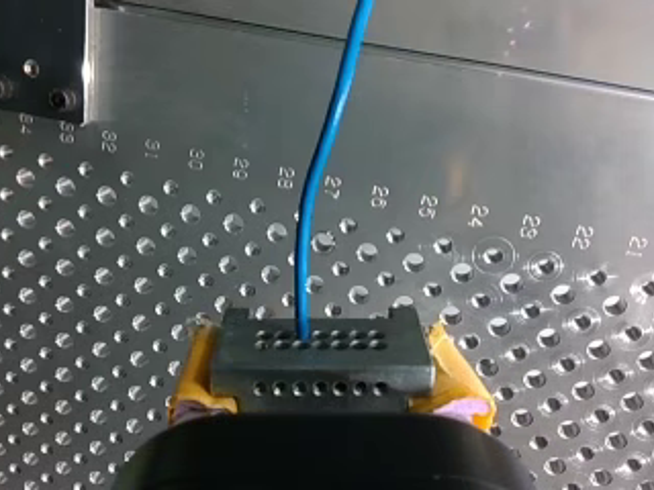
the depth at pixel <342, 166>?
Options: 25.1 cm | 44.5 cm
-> 25.1 cm
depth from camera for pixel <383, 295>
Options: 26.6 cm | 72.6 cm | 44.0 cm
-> 26.6 cm
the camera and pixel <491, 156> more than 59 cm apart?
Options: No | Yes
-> No
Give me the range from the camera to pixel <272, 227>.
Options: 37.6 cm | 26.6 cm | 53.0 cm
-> 26.6 cm
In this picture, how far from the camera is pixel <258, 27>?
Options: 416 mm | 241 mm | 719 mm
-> 241 mm
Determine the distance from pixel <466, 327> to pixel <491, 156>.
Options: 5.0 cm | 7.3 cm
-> 7.3 cm
